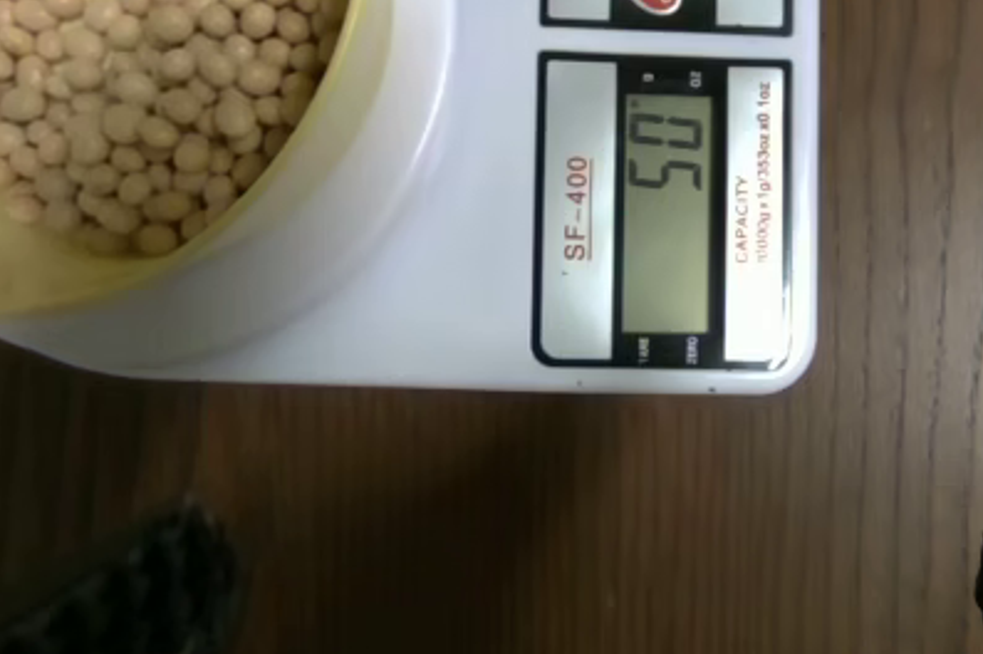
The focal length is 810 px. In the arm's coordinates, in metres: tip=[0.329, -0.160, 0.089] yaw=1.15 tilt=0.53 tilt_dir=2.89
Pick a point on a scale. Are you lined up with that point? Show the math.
Scale: at (550, 239)
Going straight down, the gripper lands at: (645, 432)
Error right in the image ≈ -0.020 m
Error up in the image ≈ 0.044 m
Image right, in the arm's axes = (cos(yaw), sin(yaw)) = (cos(1.15), sin(1.15)) = (0.408, 0.913)
Image up, in the arm's axes = (-sin(yaw), cos(yaw)) = (-0.913, 0.408)
Move = error right * image right + error up * image up = -0.020 * (0.408, 0.913) + 0.044 * (-0.913, 0.408) = (-0.048, 0.000) m
Target = tip + move = (0.329, -0.160) + (-0.048, 0.000) = (0.281, -0.160) m
Distance to move = sqrt((-0.048)^2 + 0.000^2) = 0.048 m
Lined up (within 0.02 m)? 0.048 >= 0.02, so no
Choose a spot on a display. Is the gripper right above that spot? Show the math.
Display: at (667, 120)
Going straight down, the gripper lands at: (645, 432)
Error right in the image ≈ 0.005 m
Error up in the image ≈ 0.069 m
Image right, in the arm's axes = (cos(yaw), sin(yaw)) = (cos(1.15), sin(1.15)) = (0.408, 0.913)
Image up, in the arm's axes = (-sin(yaw), cos(yaw)) = (-0.913, 0.408)
Move = error right * image right + error up * image up = 0.005 * (0.408, 0.913) + 0.069 * (-0.913, 0.408) = (-0.061, 0.033) m
Target = tip + move = (0.329, -0.160) + (-0.061, 0.033) = (0.268, -0.127) m
Distance to move = sqrt((-0.061)^2 + 0.033^2) = 0.069 m
Lined up (within 0.02 m)? 0.069 >= 0.02, so no
